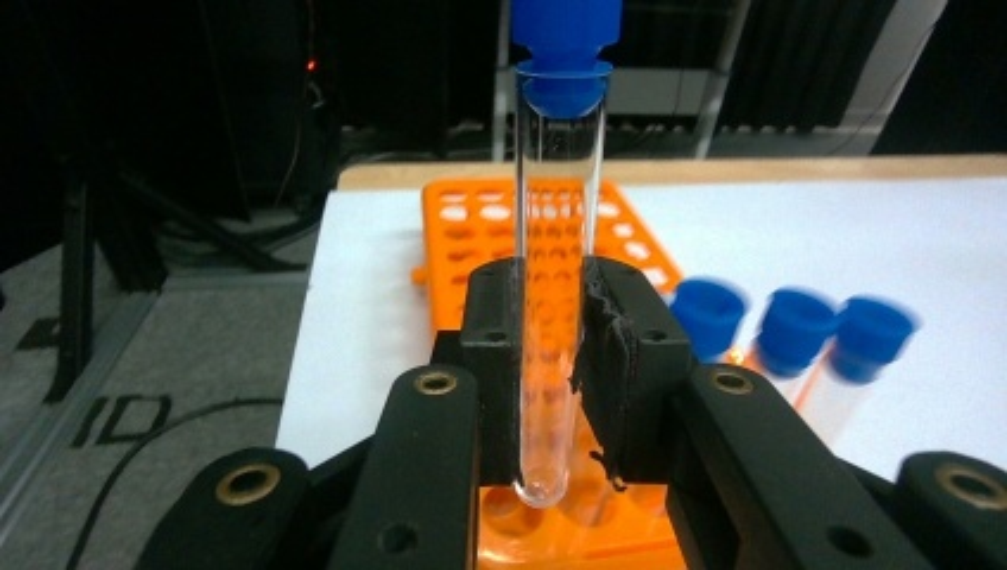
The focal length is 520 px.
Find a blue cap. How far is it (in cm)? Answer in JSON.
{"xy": [799, 319], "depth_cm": 12.4}
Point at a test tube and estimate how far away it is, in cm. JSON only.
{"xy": [561, 98], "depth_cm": 6.6}
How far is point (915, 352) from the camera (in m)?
0.293
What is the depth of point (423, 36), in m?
1.545
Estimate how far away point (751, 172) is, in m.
0.535
